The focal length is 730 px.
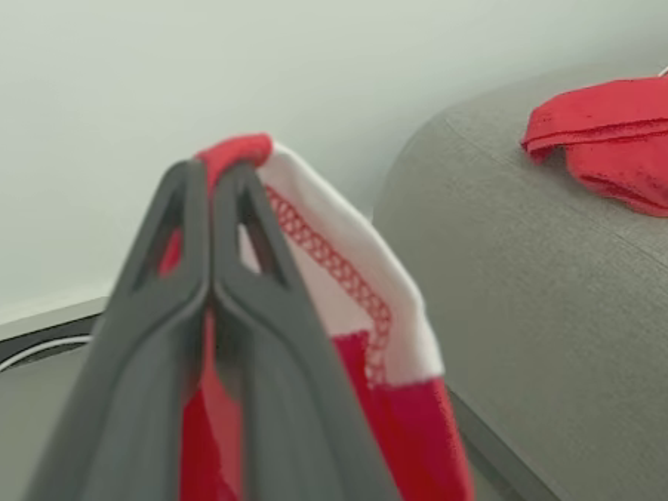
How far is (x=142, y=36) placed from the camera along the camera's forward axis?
0.59 metres

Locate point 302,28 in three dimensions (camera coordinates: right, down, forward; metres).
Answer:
(-0.027, -0.212, 0.687)

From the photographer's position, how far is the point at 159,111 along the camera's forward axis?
0.65 metres

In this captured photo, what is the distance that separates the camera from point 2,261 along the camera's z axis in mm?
639

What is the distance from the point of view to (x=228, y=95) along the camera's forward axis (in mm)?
683

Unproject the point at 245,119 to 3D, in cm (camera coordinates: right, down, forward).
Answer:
(-8.5, -12.8, 70.4)

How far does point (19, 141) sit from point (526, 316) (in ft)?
1.38

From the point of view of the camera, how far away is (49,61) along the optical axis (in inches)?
21.93

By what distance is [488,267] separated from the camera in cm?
58.0

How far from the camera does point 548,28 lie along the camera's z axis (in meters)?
0.89

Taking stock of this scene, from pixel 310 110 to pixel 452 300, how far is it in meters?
0.25

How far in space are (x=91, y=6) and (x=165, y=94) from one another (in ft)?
0.37

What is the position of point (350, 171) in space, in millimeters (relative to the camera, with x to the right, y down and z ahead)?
(18, -89, 834)

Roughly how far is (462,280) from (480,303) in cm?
2.2

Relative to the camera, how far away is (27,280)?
0.67 m

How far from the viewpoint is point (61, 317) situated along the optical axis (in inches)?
27.80

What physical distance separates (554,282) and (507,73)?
419 millimetres
